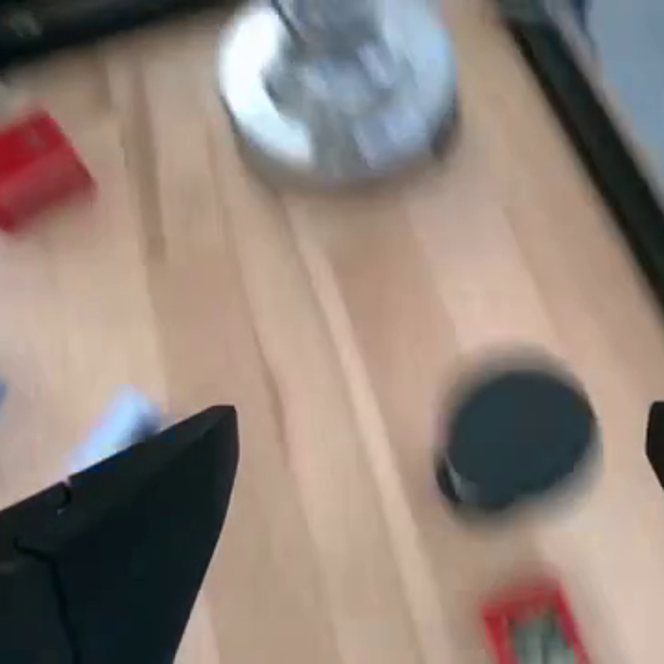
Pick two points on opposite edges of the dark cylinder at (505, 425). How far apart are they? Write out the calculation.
Real span ≈ 4.1 cm
Edges: (482, 370), (538, 499)
Span in pixels = √((538 − 482)² + (499 − 370)²) = 141 px
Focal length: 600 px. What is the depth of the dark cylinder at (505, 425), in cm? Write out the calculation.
Depth = focal length × real span ÷ span in pixels = 600 × 4.1 ÷ 141 = 17.4 cm
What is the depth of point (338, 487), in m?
0.269
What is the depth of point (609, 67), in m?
1.462
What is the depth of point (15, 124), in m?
0.320
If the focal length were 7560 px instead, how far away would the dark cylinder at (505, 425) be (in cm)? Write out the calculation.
Depth = focal length × real span ÷ span in pixels = 7560 × 4.1 ÷ 141 = 219.8 cm
